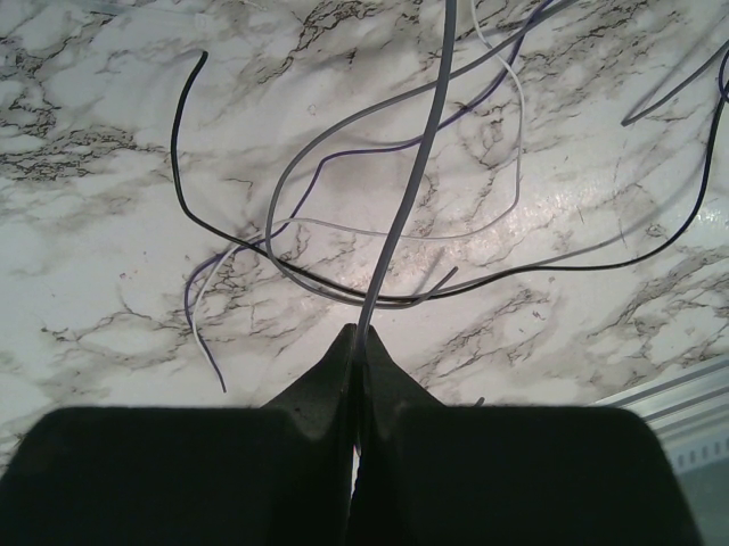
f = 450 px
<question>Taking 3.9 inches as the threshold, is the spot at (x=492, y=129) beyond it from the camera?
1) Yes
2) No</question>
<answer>1) Yes</answer>
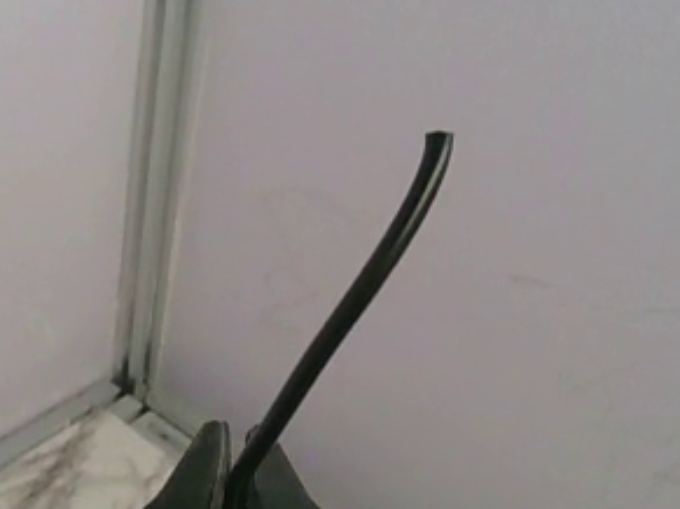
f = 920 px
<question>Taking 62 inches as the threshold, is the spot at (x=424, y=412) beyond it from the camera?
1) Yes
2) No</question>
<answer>2) No</answer>
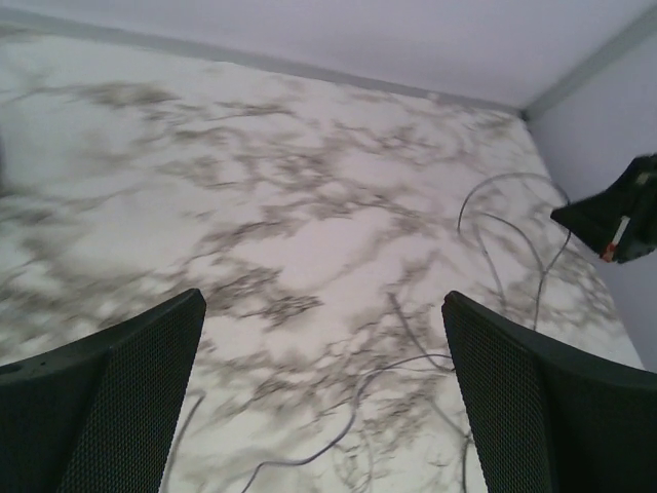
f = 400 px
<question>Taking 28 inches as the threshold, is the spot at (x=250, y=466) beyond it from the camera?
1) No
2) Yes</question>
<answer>1) No</answer>
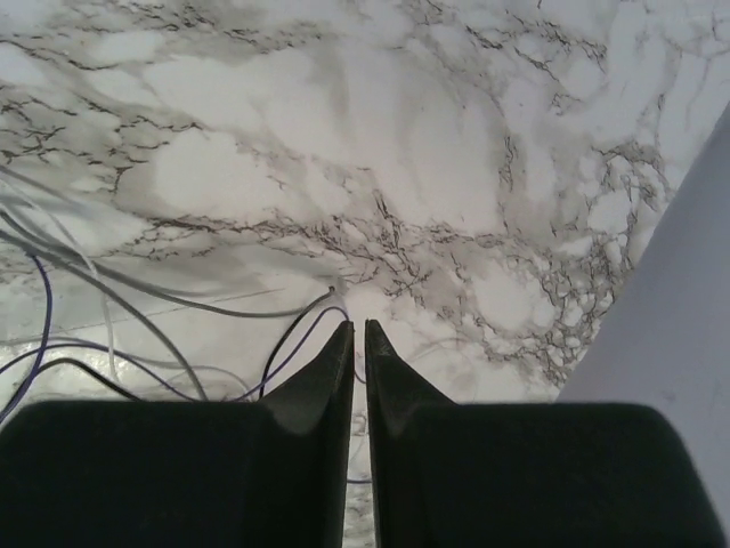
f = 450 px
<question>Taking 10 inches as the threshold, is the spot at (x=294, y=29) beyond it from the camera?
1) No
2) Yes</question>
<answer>1) No</answer>
